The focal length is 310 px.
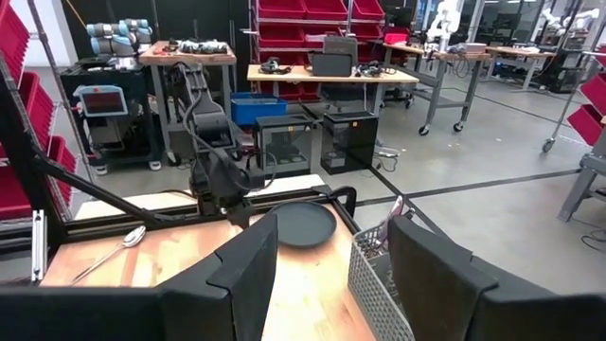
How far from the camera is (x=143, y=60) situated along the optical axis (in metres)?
2.409

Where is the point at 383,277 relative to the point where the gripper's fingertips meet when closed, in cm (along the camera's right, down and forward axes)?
(14.2, 18.7, 48.2)

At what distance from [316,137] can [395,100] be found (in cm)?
245.4

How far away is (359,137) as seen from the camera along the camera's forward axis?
9.192 feet

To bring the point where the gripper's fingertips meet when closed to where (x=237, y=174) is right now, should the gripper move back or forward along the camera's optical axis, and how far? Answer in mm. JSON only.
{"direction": "forward", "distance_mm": 437}

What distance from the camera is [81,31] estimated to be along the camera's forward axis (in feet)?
12.352

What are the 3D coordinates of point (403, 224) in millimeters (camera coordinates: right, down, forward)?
(31, 17, 95)

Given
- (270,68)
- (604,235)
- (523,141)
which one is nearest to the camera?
(604,235)

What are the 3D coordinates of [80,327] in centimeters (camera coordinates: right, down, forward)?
(-2.6, 1.8, 3.4)

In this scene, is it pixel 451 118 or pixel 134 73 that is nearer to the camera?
pixel 134 73

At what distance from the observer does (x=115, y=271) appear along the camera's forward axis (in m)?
0.685

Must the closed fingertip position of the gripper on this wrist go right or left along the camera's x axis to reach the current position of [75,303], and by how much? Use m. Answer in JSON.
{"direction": "left", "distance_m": 0.036}

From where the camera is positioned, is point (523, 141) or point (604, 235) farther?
point (523, 141)

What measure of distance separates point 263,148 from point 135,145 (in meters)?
1.231

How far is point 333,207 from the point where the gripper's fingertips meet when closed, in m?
0.824

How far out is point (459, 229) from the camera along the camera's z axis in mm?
2170

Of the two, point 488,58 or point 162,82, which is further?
point 488,58

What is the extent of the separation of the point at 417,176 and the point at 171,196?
2400 mm

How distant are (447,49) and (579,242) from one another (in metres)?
2.306

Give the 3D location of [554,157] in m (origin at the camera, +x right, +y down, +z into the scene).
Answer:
(2.736, -0.148, 3.296)

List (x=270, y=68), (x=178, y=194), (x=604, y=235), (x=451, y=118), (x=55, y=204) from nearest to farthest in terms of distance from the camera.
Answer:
(x=55, y=204) → (x=178, y=194) → (x=604, y=235) → (x=270, y=68) → (x=451, y=118)

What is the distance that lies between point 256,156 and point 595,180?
267.0 centimetres

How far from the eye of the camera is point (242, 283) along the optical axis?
0.063m

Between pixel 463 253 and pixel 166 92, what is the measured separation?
3.036 meters

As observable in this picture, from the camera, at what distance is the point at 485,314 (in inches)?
2.21

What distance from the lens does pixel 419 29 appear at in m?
4.454

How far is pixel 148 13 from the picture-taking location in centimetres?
398.1
